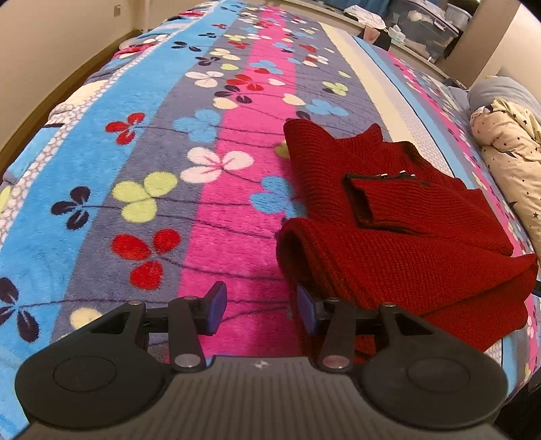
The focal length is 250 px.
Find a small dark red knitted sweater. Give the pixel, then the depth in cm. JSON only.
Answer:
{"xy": [399, 216], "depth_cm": 24.7}

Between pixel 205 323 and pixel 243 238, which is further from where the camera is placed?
pixel 243 238

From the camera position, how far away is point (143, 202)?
22.6 centimetres

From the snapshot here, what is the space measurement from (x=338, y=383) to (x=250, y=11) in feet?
4.120

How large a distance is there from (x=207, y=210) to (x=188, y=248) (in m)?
0.046

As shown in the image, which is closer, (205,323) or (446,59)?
(205,323)

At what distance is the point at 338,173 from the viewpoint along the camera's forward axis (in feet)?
0.868

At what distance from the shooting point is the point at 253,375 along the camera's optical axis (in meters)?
0.055

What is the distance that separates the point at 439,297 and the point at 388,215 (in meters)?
0.102

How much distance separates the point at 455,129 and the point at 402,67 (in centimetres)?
54.3

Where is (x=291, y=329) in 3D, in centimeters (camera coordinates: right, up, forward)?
(2.4, -8.7, 20.1)

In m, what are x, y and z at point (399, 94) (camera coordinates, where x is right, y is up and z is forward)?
(0.452, 0.435, 0.662)

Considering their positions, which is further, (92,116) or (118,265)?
(92,116)

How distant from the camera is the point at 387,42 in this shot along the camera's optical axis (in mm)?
1408

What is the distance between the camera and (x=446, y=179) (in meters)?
0.388

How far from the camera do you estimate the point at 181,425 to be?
0.122 feet

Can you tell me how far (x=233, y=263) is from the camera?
0.219 m

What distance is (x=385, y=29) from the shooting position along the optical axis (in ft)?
4.579

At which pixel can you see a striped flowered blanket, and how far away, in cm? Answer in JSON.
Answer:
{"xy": [216, 189], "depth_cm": 25.8}
